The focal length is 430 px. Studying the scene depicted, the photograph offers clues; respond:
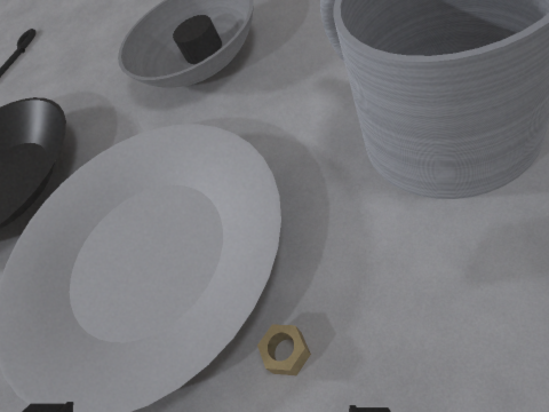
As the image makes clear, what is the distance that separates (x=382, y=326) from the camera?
7.45 inches

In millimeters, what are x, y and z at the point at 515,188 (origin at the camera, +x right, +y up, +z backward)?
(114, 8, -204)

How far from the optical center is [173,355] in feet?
0.659

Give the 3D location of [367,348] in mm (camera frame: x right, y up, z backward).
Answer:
(40, -62, -186)

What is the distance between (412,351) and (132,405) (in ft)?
0.401

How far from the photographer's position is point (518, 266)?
7.26 inches

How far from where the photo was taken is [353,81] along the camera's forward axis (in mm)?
189

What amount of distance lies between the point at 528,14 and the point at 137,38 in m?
0.284

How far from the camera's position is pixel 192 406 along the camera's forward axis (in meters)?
0.198

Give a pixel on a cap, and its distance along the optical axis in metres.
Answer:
[197, 39], 0.326 metres

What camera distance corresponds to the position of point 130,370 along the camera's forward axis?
20.5 centimetres

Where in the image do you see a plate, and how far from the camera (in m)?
[137,270], 0.247 m

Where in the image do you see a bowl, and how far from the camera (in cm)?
[162, 53], 36.3 cm

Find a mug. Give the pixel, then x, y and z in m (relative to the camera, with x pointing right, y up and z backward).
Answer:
(456, 97), at (0.067, 0.040, -0.158)

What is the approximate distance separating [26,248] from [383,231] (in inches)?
8.53

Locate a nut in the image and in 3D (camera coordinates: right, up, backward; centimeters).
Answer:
(272, 343), at (-0.1, -6.2, -19.6)

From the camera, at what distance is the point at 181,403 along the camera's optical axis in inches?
7.89

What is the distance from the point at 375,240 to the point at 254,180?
0.242 ft

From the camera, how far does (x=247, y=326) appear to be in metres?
0.210
